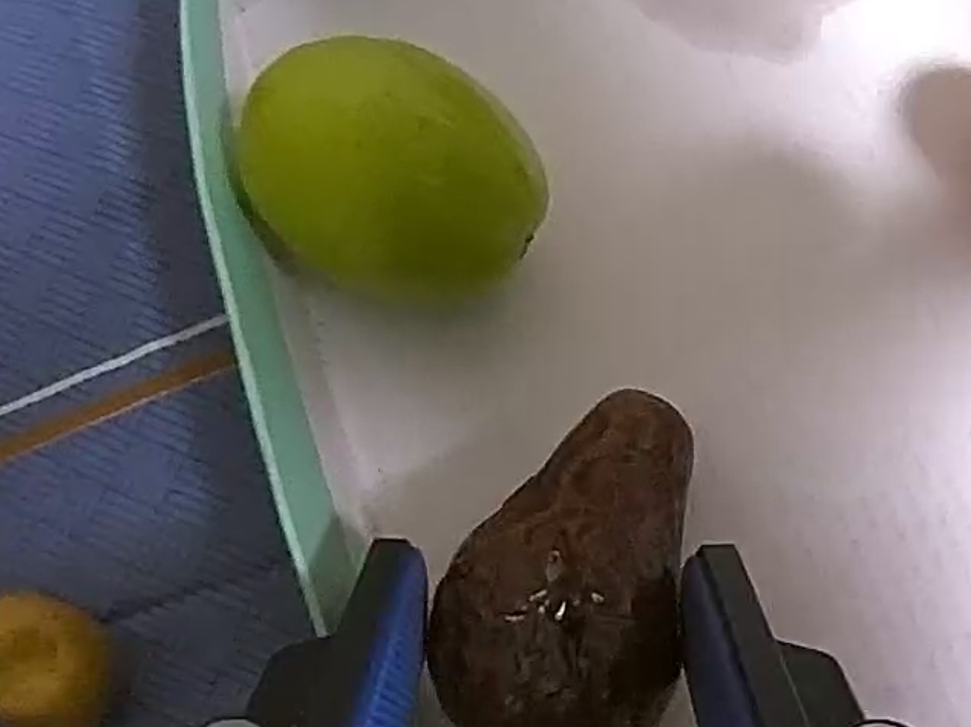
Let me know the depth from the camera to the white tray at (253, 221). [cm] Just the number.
14.3
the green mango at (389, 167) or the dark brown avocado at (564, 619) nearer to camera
dark brown avocado
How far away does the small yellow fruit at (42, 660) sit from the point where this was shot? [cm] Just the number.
11.7
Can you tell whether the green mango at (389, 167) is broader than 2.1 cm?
Yes.
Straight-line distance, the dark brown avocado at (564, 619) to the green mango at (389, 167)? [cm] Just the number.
6.7
